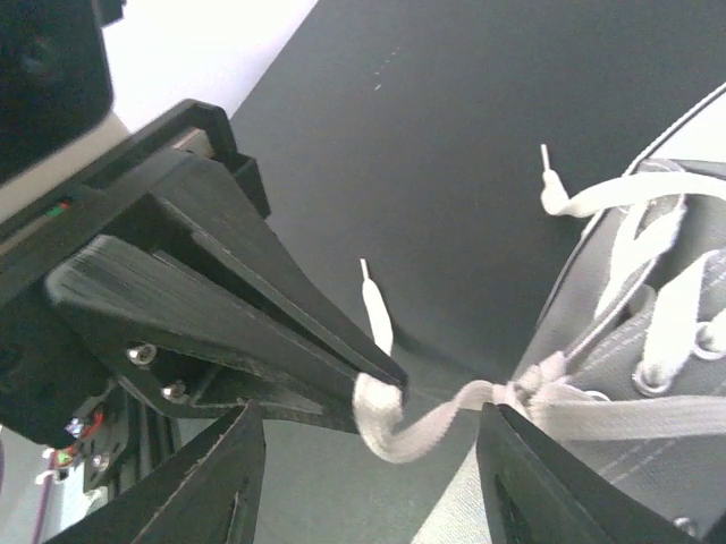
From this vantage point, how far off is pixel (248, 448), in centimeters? 8.5 centimeters
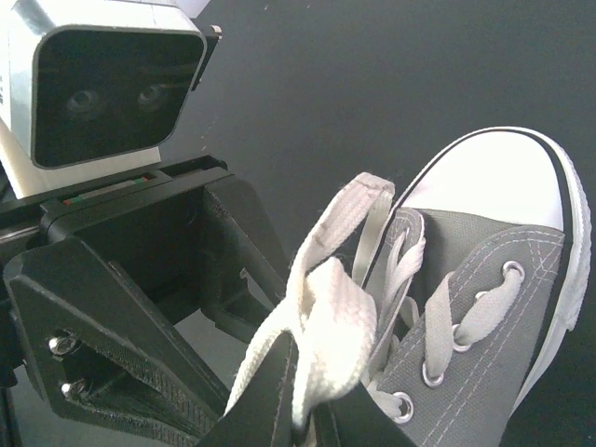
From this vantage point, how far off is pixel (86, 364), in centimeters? 11.2 centimeters
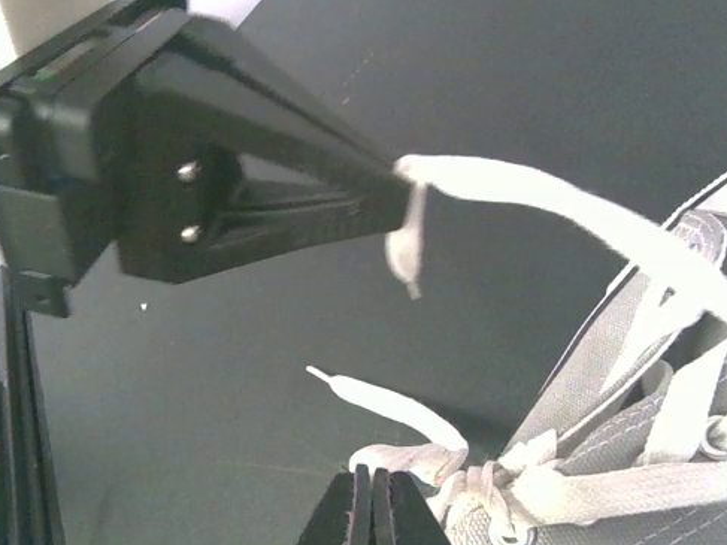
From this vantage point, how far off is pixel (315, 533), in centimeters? 6.7 centimeters
